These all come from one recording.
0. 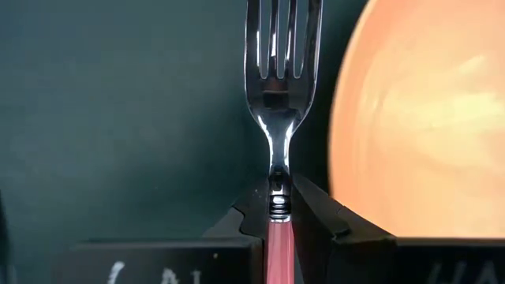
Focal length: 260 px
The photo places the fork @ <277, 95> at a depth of 109 mm.
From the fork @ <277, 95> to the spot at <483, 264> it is 86 mm.
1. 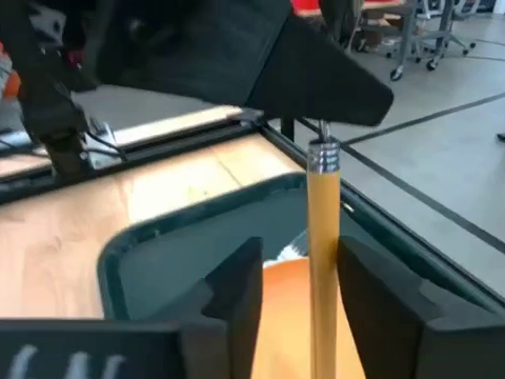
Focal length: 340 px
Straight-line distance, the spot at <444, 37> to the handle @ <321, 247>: 5046 mm.
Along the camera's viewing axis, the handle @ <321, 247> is 114 mm out.
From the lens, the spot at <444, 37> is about 4137 mm away.
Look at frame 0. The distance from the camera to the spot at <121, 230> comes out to 125 mm.
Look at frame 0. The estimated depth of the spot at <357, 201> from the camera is 122 mm.
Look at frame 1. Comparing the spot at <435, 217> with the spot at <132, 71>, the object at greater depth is the spot at <435, 217>.
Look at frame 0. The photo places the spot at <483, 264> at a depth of 34 mm.
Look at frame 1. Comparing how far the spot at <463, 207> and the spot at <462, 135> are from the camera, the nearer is the spot at <463, 207>.
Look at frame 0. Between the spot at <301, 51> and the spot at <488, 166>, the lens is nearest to the spot at <301, 51>.
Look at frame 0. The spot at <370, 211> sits 128 mm from the camera.
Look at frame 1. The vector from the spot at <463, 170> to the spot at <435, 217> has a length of 599 mm.
